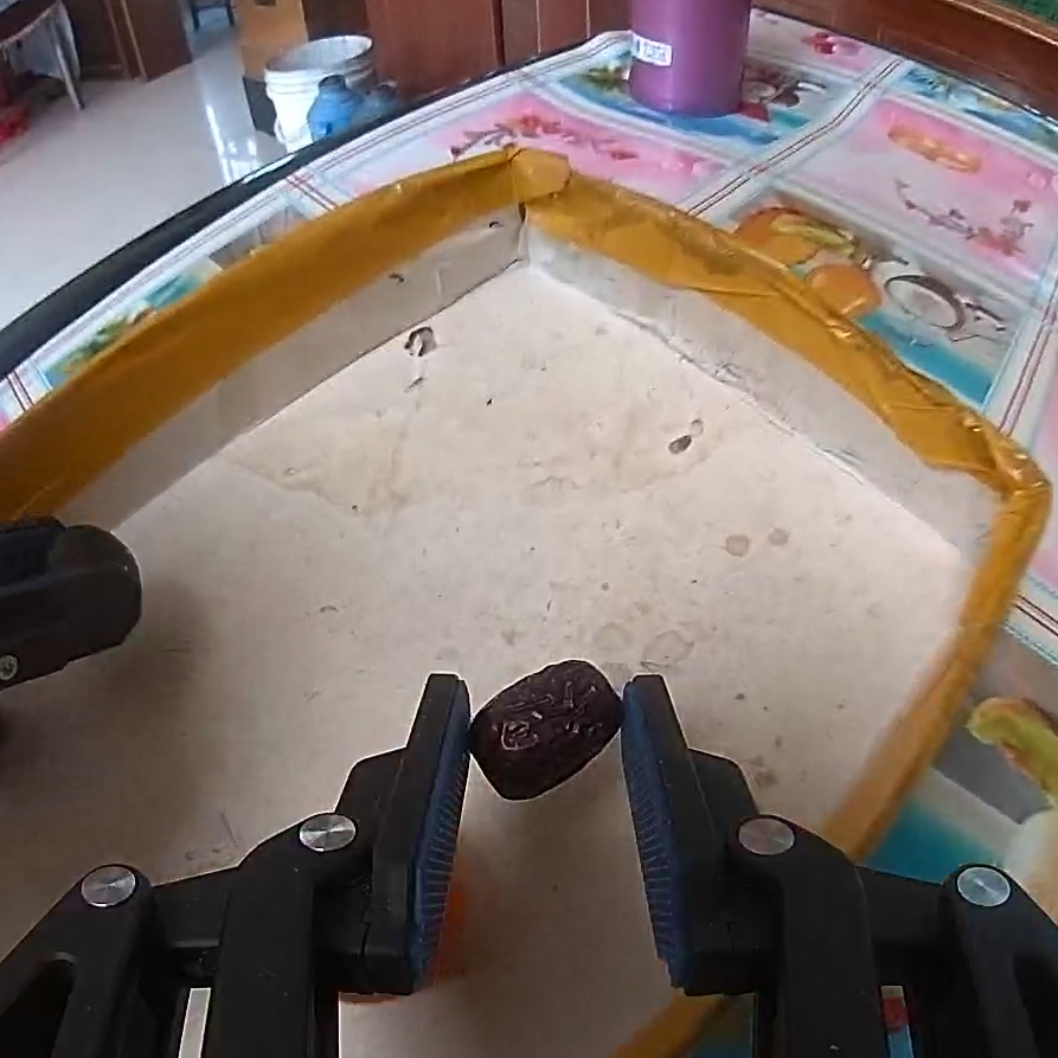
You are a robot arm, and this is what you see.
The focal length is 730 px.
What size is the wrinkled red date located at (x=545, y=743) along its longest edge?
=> 0.026 m
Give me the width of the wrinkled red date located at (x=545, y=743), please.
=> 0.018 m
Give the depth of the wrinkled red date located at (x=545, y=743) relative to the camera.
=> 0.112 m
